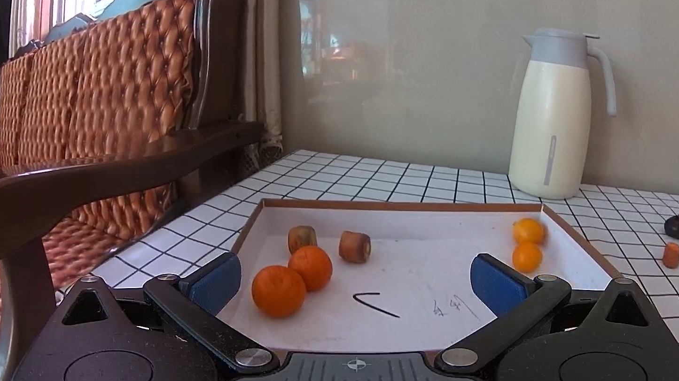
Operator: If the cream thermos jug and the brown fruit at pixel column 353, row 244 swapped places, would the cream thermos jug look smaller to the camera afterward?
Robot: no
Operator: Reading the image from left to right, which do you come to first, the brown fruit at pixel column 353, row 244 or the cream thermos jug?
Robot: the brown fruit
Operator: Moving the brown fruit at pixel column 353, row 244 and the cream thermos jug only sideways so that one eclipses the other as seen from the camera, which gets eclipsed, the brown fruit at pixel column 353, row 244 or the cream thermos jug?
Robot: the cream thermos jug
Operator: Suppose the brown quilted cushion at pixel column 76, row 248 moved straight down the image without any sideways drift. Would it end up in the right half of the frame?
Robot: no
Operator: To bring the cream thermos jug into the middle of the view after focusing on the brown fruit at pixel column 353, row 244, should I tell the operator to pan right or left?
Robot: right
